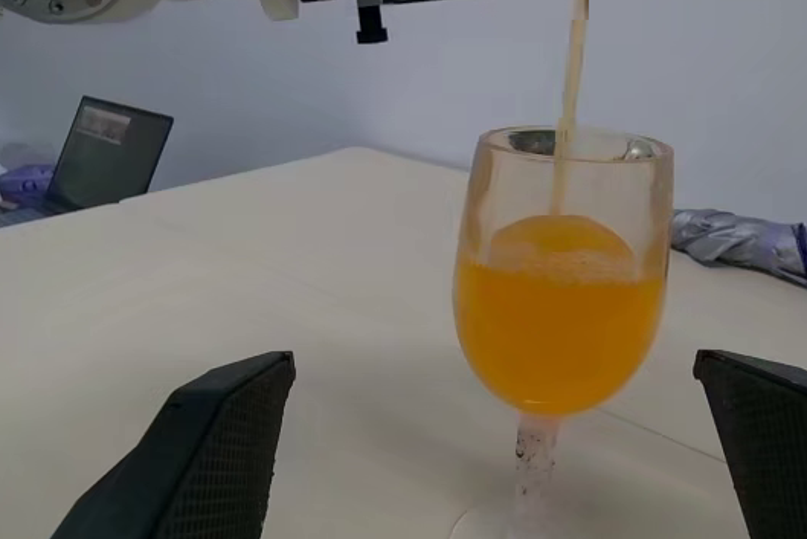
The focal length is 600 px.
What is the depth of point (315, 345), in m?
0.411
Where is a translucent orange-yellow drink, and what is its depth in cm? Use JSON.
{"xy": [559, 312], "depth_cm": 18.2}
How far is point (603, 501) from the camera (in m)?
0.289
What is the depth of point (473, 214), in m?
0.193
